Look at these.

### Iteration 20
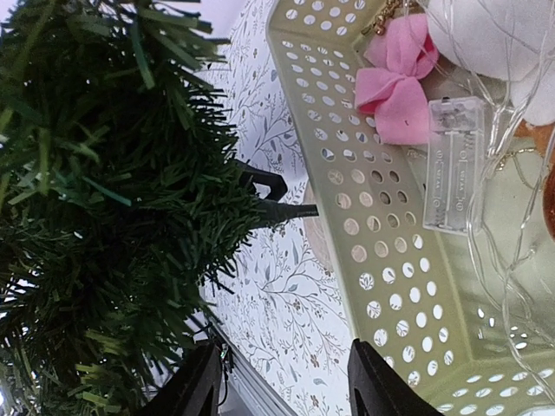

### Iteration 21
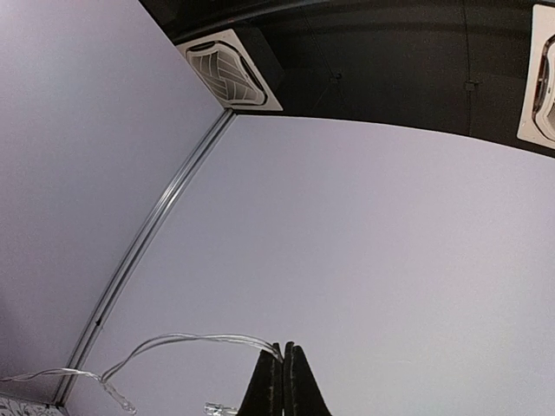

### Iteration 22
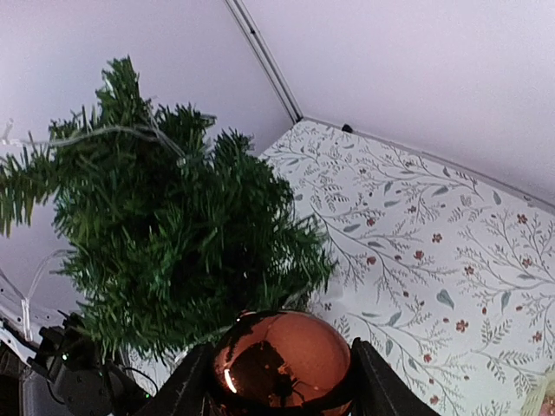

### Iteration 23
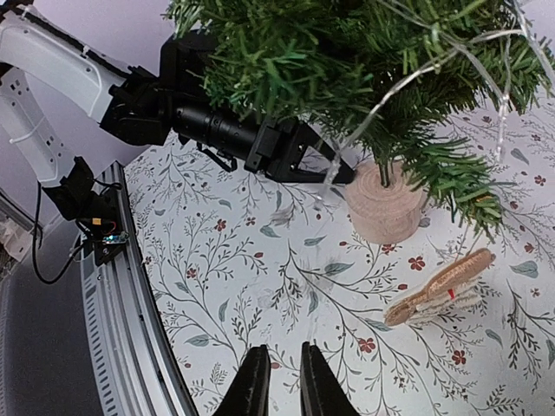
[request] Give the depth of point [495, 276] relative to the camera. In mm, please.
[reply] About 232 mm from the camera.
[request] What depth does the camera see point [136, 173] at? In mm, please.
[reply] The depth is 579 mm.
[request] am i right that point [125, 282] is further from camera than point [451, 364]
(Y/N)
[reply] Y.
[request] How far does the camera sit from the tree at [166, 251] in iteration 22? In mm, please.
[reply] The tree at [166, 251] in iteration 22 sits about 154 mm away.
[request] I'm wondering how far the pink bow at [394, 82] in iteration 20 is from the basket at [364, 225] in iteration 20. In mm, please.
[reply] Just about 93 mm.
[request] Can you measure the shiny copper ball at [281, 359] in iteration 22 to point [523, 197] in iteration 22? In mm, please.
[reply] It's about 494 mm.
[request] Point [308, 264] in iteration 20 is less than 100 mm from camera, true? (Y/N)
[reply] N.
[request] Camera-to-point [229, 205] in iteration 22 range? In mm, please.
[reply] 177 mm.
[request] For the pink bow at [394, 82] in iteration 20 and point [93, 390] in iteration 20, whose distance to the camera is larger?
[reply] Farther: the pink bow at [394, 82] in iteration 20
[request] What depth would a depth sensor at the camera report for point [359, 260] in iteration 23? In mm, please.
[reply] I'd estimate 301 mm.
